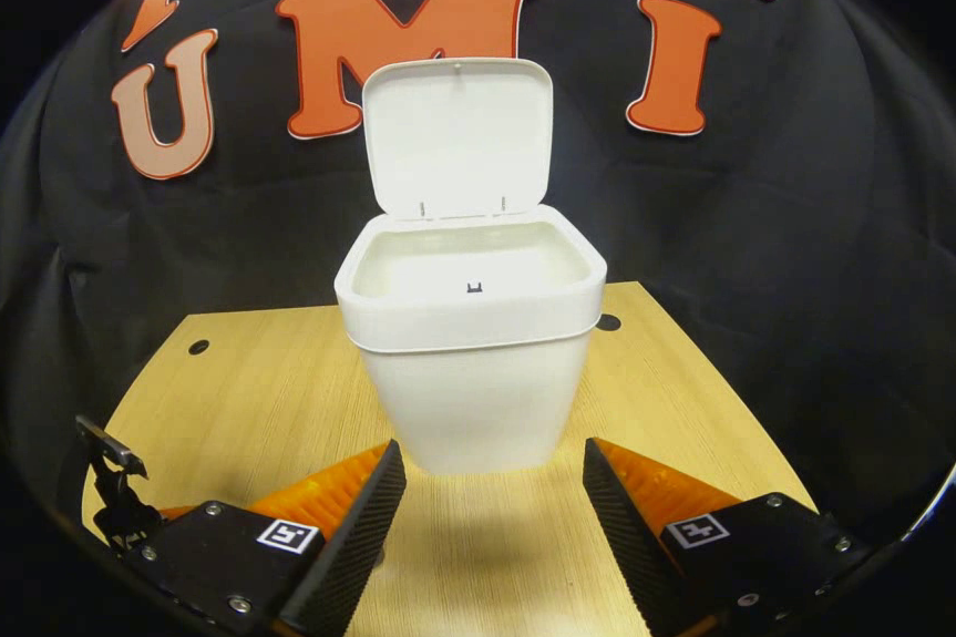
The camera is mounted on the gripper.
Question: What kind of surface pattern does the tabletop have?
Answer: It has a light wood-grain pattern.

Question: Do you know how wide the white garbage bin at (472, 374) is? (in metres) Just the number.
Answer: 0.198

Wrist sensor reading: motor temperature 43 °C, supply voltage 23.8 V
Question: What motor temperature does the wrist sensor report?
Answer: The wrist sensor reports a motor temperature of 43 °C.

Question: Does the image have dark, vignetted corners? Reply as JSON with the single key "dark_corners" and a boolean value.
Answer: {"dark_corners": true}

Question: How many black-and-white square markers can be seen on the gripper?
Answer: Two markers

